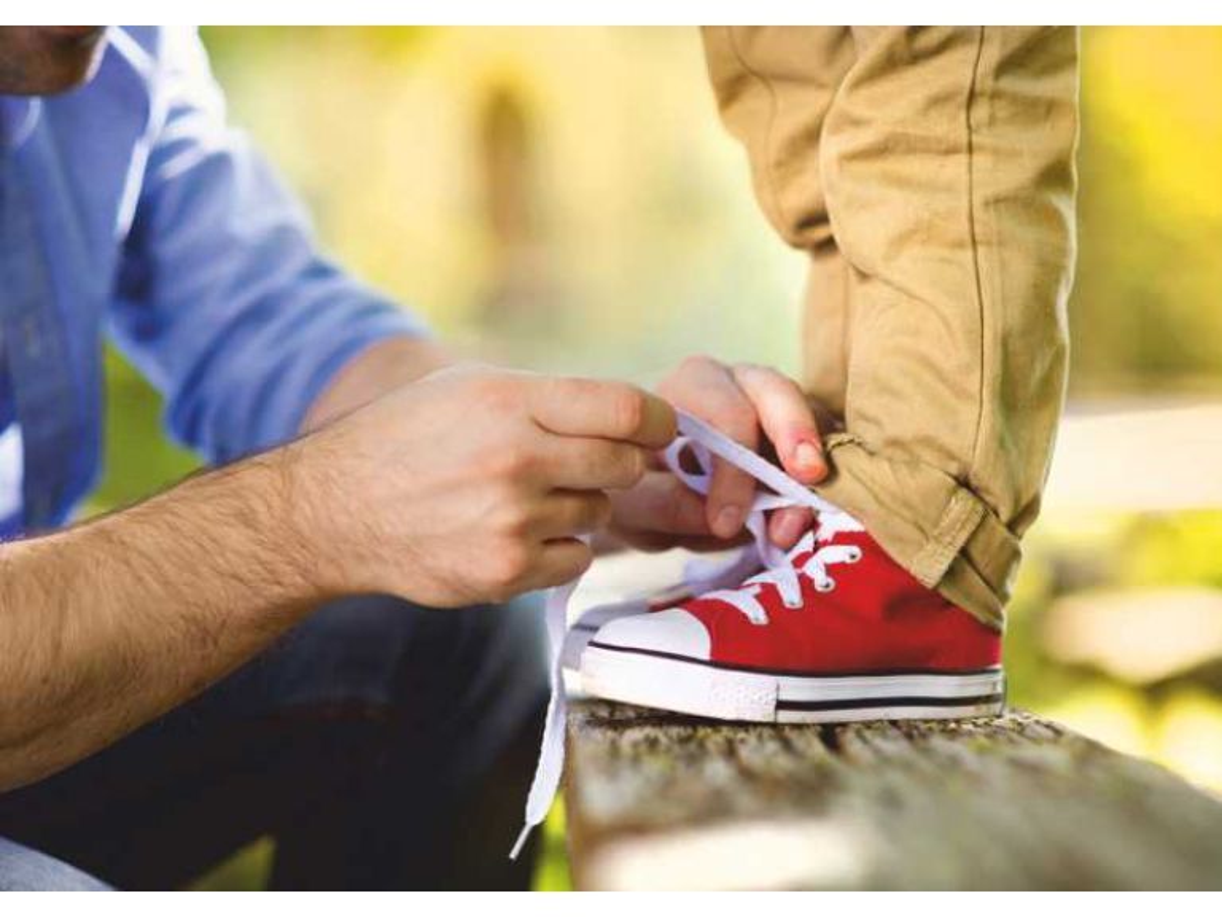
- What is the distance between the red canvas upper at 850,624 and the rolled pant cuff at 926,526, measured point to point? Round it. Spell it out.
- five centimetres
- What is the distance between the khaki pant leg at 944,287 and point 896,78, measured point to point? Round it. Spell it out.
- nine centimetres
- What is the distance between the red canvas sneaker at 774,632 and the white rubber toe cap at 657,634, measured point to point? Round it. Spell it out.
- four centimetres
